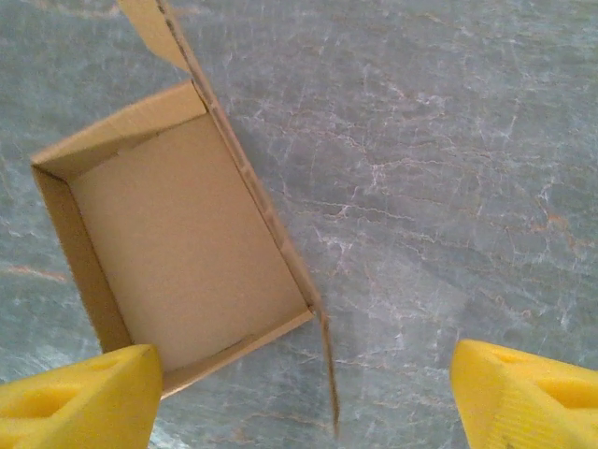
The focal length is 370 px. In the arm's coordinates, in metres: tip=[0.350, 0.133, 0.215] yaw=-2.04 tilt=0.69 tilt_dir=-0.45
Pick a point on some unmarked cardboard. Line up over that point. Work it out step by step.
Unmarked cardboard: pixel (185, 264)
Going straight down, the gripper lands at: (308, 327)
Offset right in the image ~ -0.100 m
Offset up in the image ~ 0.050 m
Image right, in the arm's axes = (cos(yaw), sin(yaw)) = (cos(-2.04), sin(-2.04)) = (-0.452, -0.892)
Image up, in the arm's axes = (-sin(yaw), cos(yaw)) = (0.892, -0.452)
Move = offset right * image right + offset up * image up = -0.100 * (-0.452, -0.892) + 0.050 * (0.892, -0.452) = (0.090, 0.067) m
Target = tip + move = (0.350, 0.133) + (0.090, 0.067) = (0.440, 0.200) m
Length of the move = sqrt(0.090**2 + 0.067**2) = 0.112 m
Lined up already (within 0.02 m)? 0.112 >= 0.02, so no
